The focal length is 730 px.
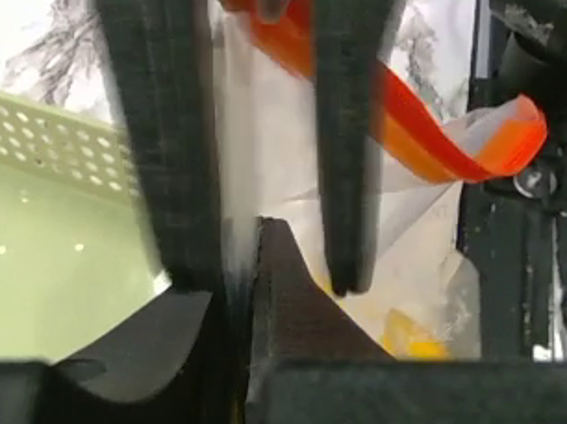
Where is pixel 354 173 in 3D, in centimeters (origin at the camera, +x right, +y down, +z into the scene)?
(0.8, -0.4, 7.9)

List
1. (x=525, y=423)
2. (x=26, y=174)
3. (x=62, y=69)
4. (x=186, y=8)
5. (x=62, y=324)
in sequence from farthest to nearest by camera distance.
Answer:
(x=62, y=69), (x=26, y=174), (x=62, y=324), (x=186, y=8), (x=525, y=423)

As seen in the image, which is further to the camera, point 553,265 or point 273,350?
point 553,265

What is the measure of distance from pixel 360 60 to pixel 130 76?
24 millimetres

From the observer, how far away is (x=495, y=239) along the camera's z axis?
49.9 centimetres

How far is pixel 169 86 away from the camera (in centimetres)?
7.5

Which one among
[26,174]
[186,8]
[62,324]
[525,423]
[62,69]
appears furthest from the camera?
[62,69]

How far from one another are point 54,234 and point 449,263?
26.7 cm

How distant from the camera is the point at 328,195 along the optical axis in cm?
8.0

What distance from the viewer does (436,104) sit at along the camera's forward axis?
0.562 metres

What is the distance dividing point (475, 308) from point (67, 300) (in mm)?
261

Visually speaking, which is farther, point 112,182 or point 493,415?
point 112,182

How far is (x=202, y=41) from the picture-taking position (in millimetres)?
77

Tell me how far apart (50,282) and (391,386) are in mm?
474

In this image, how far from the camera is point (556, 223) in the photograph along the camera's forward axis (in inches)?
19.83

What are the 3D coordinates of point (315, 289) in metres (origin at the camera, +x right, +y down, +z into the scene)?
(0.005, 0.011, 0.104)

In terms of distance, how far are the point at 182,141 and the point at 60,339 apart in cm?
41.2

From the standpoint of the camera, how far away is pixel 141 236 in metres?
0.498

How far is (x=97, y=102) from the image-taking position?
22.06 inches

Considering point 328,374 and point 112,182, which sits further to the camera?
point 112,182

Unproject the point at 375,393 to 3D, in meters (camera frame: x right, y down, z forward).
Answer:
(0.004, 0.008, 0.033)

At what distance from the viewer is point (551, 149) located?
531 mm

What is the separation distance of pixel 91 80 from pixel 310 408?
1.877 ft
